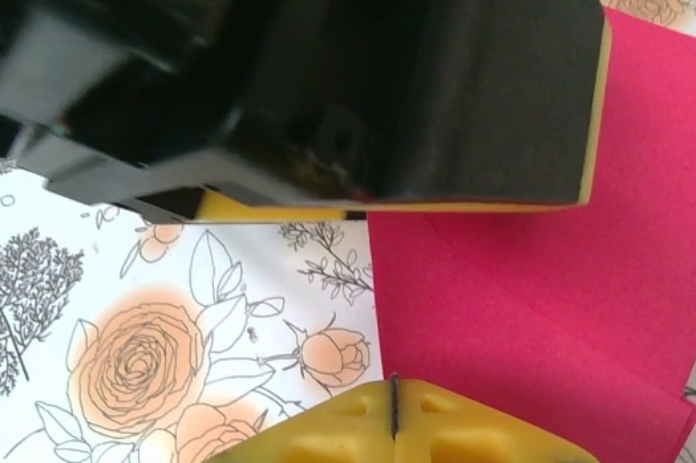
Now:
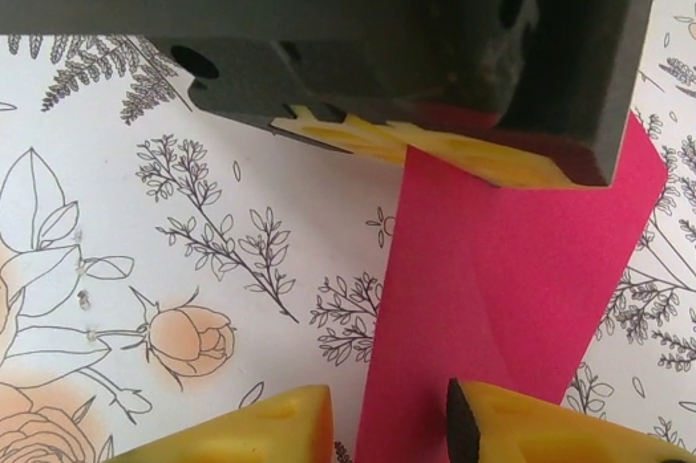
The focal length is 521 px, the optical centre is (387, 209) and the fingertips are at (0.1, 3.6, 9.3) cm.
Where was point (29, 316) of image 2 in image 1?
[217, 352]
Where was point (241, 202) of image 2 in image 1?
[360, 237]
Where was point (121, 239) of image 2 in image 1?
[273, 284]
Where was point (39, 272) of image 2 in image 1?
[220, 318]
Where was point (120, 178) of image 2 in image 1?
[267, 238]
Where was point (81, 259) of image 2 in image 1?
[247, 304]
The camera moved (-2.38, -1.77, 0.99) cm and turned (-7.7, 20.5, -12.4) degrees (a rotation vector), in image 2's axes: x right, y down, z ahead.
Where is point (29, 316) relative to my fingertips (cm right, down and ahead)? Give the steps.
In image 1: (217, 352)
Lens distortion: small
Corrected for the turn = (217, 352) rotated by (7.7, -20.5, 12.4) degrees = (-46, 232)
Shift in y = 232 - 316 = -84 px
Pixels from centre = 232 - 209 = 23 px
Depth = (focal length * move down - pixels from centre * move ahead) / shift = (521 * (-1.77) - 23 * 0.99) / (-84) = (-922.17 - 22.77) / (-84) = -944.94 / (-84) = 11.2 cm
Right of the camera = (x - centre x) * depth / focal length = (29 - 387) * 11.2 / 521 = -7.7 cm
Down from the camera = (y - centre y) * depth / focal length = (316 - 209) * 11.2 / 521 = 2.3 cm
Offset = (right, down, depth) - fingertips = (-7.7, 2.3, 11.2) - (0.1, 3.6, 9.3) = (-7.8, -1.3, 1.9) cm
Would closing now pinch that exact spot? no
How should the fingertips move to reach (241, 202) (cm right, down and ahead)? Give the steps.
In image 1: (360, 237)
Lens distortion: small
Corrected for the turn = (360, 237) rotated by (7.7, -20.5, 12.4) degrees = (164, 137)
Shift in x = 164 - 241 = -77 px
Pixels from centre = 164 - 387 = -223 px
Depth = (focal length * move right - pixels from centre * move ahead) / shift = (521 * (-2.38) - (-223) * 0.99) / (-77) = (-1239.98 - (-220.77)) / (-77) = -1019.21 / (-77) = 13.2 cm
Right of the camera = (x - centre x) * depth / focal length = (241 - 387) * 13.2 / 521 = -3.7 cm
Down from the camera = (y - centre y) * depth / focal length = (202 - 209) * 13.2 / 521 = -0.2 cm
Offset = (right, down, depth) - fingertips = (-3.7, -0.2, 13.2) - (0.1, 3.6, 9.3) = (-3.8, -3.8, 3.9) cm
Would closing now pinch that exact spot? no
